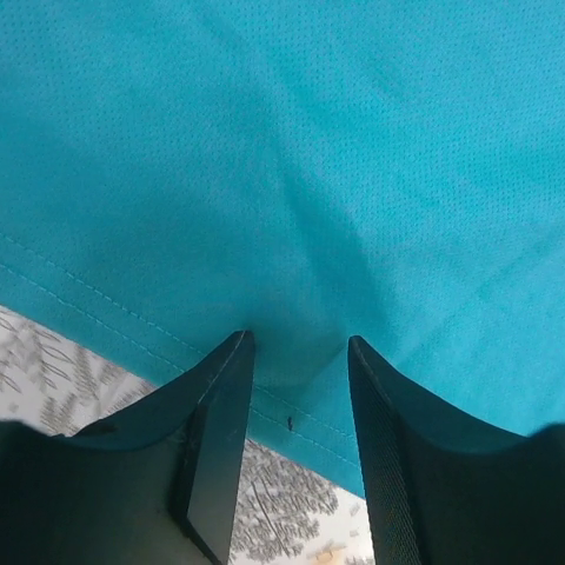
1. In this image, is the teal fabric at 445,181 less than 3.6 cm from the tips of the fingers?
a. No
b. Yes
a
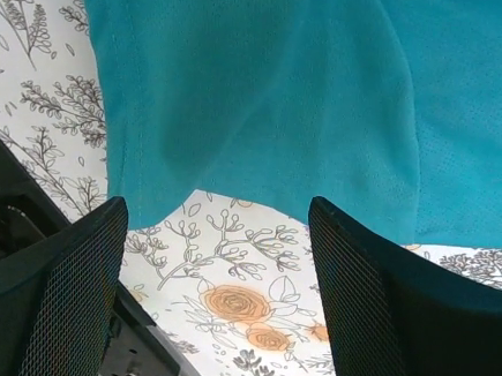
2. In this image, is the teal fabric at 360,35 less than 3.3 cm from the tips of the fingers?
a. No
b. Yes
a
